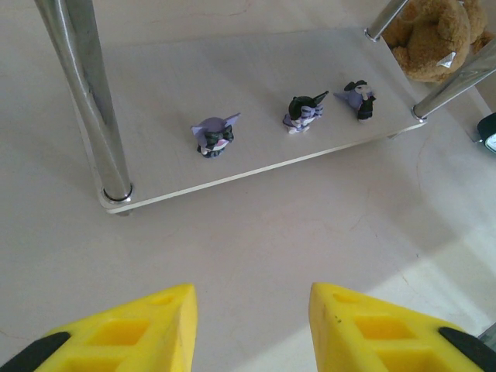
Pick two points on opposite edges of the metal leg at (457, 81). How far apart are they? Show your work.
Real size ~ 2.8 cm
Endpoints: (452, 75), (465, 91)
Size in the image = sqrt((465 - 452)**2 + (91 - 75)**2) = 21 px
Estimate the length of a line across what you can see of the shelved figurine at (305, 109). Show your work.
Real size ~ 3.8 cm
Endpoints: (303, 96), (309, 125)
Size in the image = sqrt((309 - 303)**2 + (125 - 96)**2) = 30 px
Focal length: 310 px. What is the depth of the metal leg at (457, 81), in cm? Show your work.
Distance = focal length * real size / size in the image = 310 * 2.8 / 21 = 41.3 cm
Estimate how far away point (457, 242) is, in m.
0.50
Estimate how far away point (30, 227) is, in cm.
33.2
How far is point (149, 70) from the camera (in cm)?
37.1
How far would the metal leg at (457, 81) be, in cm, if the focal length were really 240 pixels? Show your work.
Distance = focal length * real size / size in the image = 240 * 2.8 / 21 = 32.0 cm
